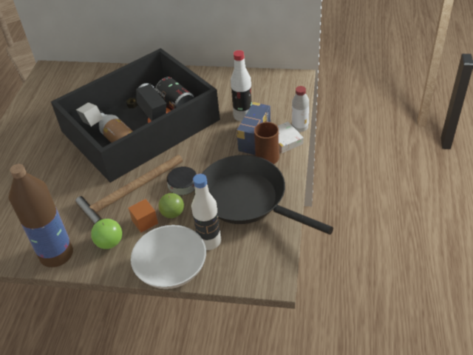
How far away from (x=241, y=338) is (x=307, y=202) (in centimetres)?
66.8

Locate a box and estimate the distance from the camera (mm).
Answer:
(249, 126), 1710 mm

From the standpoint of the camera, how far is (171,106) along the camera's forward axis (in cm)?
179.1

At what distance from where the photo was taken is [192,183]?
5.377ft

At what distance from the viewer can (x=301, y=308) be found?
7.163 ft

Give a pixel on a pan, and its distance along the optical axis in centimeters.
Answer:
(250, 191), 164.4 centimeters

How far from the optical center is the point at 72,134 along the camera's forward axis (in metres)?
1.77

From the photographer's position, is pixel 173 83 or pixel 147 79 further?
pixel 147 79

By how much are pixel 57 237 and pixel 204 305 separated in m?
0.89

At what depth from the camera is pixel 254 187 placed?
165.3 cm

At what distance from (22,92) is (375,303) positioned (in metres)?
1.45

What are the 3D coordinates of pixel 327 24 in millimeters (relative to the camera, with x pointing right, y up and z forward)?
(526, 887, 3472)

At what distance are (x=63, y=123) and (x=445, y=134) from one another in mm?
1683

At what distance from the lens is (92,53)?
2100 mm

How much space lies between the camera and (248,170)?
1.69 meters

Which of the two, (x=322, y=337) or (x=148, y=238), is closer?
(x=148, y=238)

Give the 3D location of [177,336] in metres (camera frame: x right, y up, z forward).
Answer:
(-0.213, -0.569, 2.135)

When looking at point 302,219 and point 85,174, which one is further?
point 85,174

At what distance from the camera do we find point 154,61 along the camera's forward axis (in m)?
1.95
